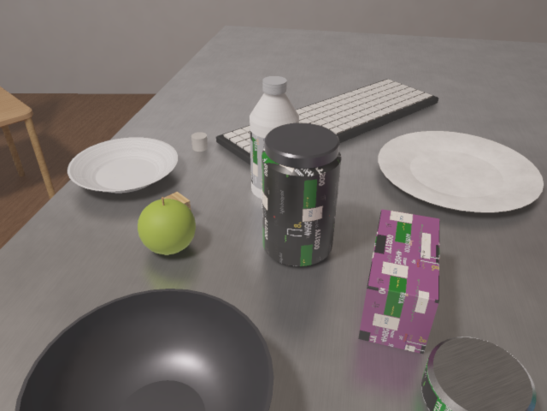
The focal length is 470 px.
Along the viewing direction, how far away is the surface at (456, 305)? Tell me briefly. 496 mm.
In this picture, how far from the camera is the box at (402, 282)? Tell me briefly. About 421 mm from the camera.
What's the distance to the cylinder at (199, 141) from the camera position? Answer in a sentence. Its depth is about 755 mm.
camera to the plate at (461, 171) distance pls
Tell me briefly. Somewhere near 710 mm.
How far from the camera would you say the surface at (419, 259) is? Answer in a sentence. The camera is 446 mm from the surface at (419, 259).
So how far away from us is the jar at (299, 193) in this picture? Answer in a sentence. It's roughly 478 mm from the lens.
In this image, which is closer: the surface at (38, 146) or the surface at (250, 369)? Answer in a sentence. The surface at (250, 369) is closest.
